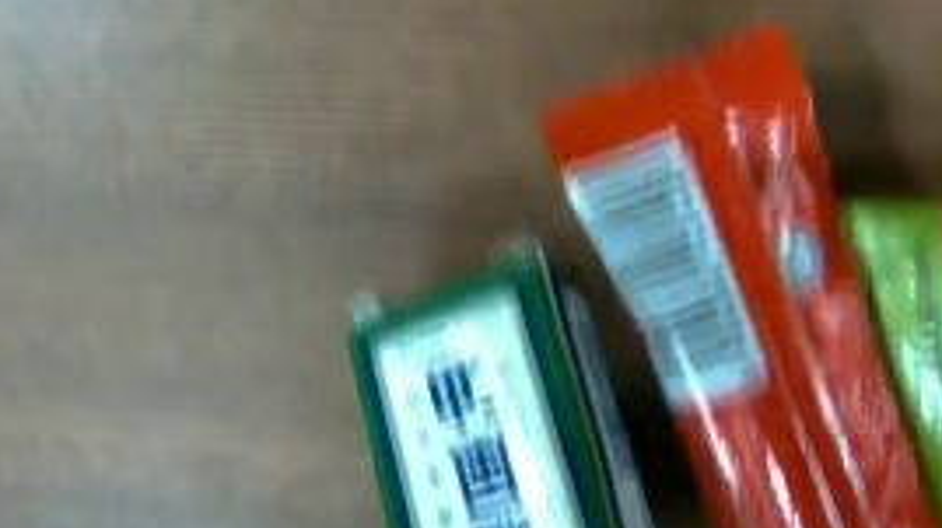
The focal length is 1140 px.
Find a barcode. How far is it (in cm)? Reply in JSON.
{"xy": [639, 197], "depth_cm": 15.0}
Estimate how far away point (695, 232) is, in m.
0.15
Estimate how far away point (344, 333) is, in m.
0.19
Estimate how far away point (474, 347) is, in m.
0.16
